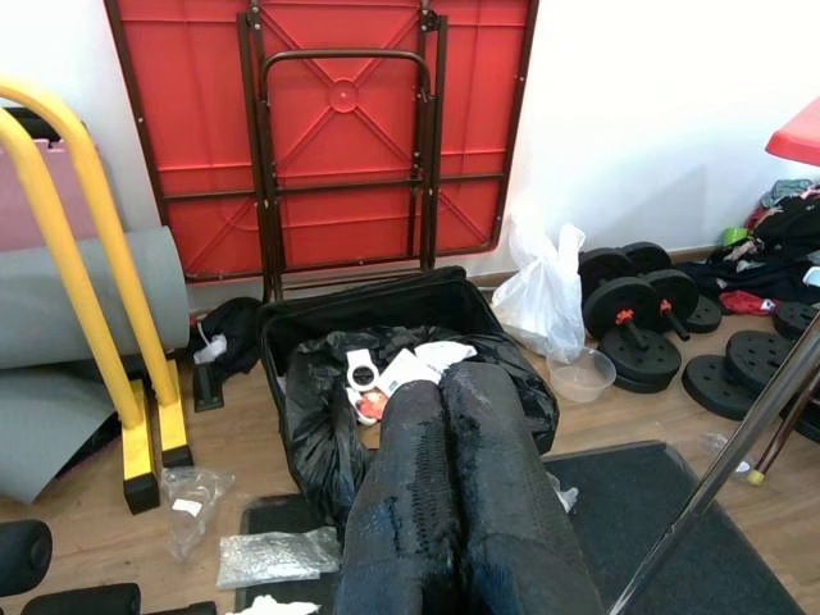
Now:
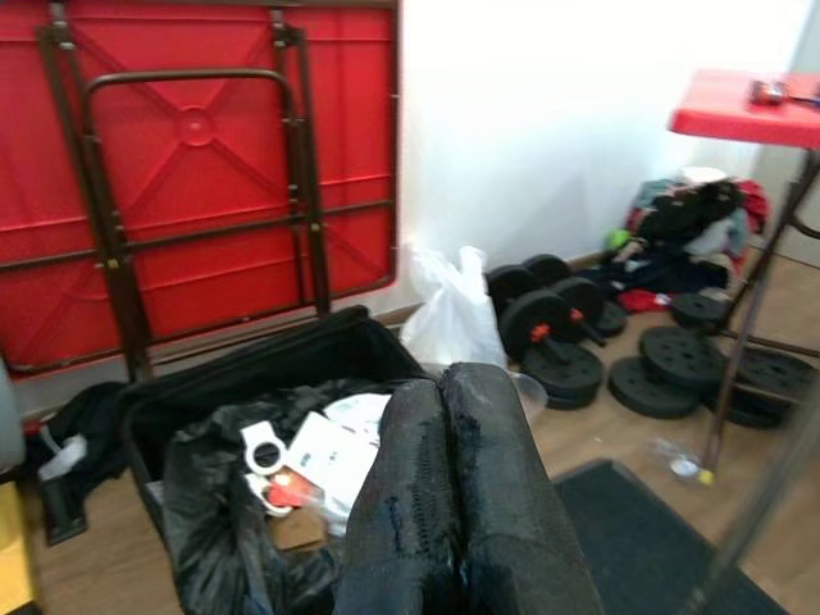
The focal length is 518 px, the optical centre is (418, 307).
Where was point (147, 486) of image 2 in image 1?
[276, 378]
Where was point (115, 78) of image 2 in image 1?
[290, 55]
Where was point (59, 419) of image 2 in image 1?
[210, 319]
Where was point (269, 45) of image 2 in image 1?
[415, 28]
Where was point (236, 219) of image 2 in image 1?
[365, 177]
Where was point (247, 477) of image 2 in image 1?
[347, 389]
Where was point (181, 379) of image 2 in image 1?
[307, 304]
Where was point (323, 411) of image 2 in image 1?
[413, 350]
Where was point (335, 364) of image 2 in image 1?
[429, 313]
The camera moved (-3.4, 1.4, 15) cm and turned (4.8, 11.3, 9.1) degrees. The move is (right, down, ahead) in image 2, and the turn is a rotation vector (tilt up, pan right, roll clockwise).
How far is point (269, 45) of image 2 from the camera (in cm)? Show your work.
In image 1: (415, 28)
Lens distortion: small
Corrected for the turn = (415, 28) rotated by (-4.8, -11.3, -9.1) degrees = (273, 87)
Parallax in y = 87 - 45 = 42 px
Pixels from centre = 87 - 307 = -220 px
Depth = (focal length · move down - pixels from centre · move ahead) / parallax = (518 · 1.4 - (-220) · 15) / 42 = (725.2 - (-3300)) / 42 = 4025.2 / 42 = 95.8 cm
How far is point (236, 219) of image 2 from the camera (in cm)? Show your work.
In image 1: (365, 177)
Lens distortion: small
Corrected for the turn = (365, 177) rotated by (-4.8, -11.3, -9.1) degrees = (243, 236)
Parallax in y = 236 - 219 = 17 px
Pixels from centre = 236 - 307 = -71 px
Depth = (focal length · move down - pixels from centre · move ahead) / parallax = (518 · 1.4 - (-71) · 15) / 17 = (725.2 - (-1065)) / 17 = 1790.2 / 17 = 105.3 cm
